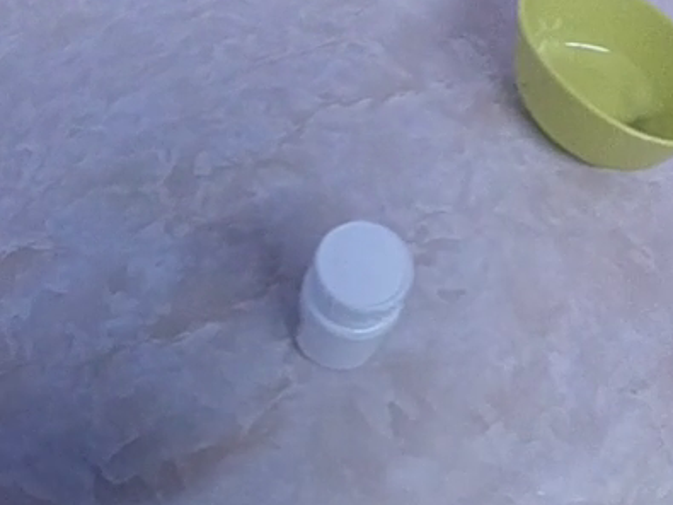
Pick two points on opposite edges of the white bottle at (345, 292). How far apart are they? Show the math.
Physical size ≈ 3.0 cm
Endpoints: (305, 277), (398, 313)
Size in the image = √((398 − 305)² + (313 − 277)²) = 100 px
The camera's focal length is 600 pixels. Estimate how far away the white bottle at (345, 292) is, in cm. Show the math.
Depth = focal length × physical size ÷ size in the image = 600 × 3.0 ÷ 100 = 18.0 cm
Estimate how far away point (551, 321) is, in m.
0.23
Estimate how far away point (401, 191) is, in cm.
25.3
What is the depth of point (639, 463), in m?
0.21
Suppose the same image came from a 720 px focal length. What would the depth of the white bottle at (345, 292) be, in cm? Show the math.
Depth = focal length × physical size ÷ size in the image = 720 × 3.0 ÷ 100 = 21.6 cm
